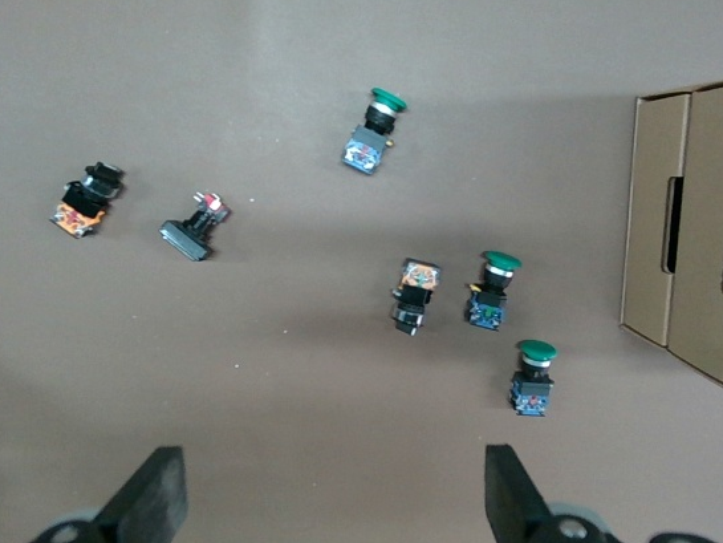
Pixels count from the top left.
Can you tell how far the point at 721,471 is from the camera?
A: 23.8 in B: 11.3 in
A
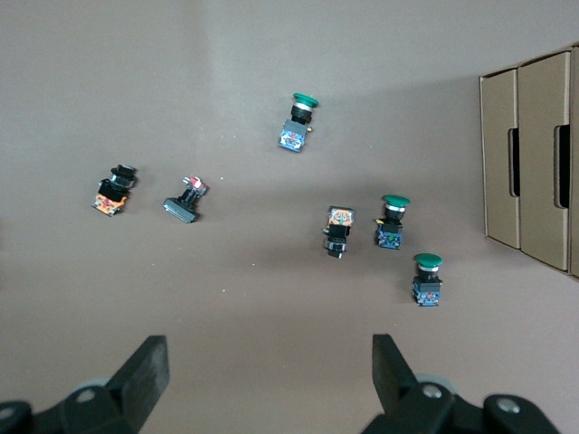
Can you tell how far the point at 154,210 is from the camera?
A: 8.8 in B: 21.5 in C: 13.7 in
B
